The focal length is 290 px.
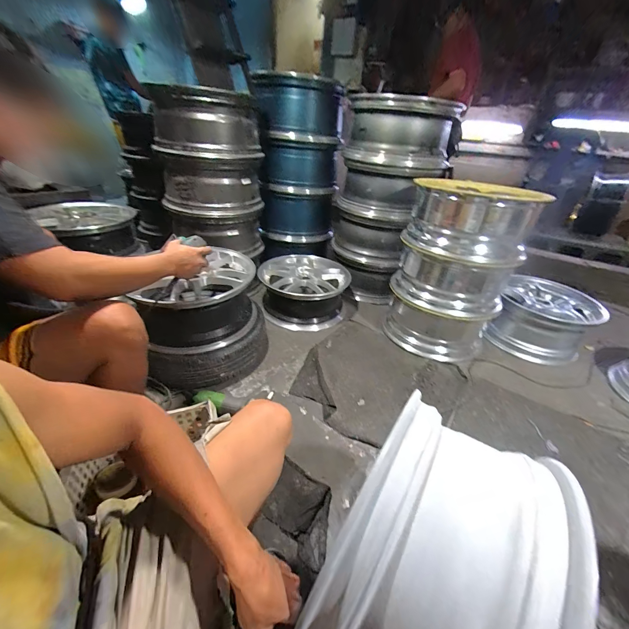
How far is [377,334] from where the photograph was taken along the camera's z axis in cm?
138.4

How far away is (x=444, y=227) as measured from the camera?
1105 millimetres

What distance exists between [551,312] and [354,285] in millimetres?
894

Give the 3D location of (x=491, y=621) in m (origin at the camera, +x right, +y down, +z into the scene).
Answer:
(0.185, 0.319, 0.303)

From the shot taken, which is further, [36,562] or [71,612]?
[71,612]

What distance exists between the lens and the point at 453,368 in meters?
1.191

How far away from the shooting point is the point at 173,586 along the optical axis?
34.1 centimetres

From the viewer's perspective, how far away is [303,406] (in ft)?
3.283

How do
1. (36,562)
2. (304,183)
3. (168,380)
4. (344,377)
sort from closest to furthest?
(36,562), (168,380), (344,377), (304,183)

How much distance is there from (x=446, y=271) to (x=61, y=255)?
1149mm

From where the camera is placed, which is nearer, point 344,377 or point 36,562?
point 36,562

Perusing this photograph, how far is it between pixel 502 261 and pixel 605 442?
661mm

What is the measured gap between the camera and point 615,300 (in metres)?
1.838

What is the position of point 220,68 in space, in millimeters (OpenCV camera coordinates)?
(-649, -1701, 2009)

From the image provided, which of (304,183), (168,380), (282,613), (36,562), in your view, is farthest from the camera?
(304,183)

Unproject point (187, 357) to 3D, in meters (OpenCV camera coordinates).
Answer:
(-0.417, 0.141, 0.953)

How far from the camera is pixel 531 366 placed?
1236 millimetres

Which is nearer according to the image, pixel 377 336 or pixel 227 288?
pixel 227 288

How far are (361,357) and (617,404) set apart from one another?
0.956 m

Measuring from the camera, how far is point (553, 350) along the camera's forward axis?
4.186 feet

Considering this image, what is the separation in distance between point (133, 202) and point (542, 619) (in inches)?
88.97

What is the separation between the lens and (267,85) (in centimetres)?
140.9
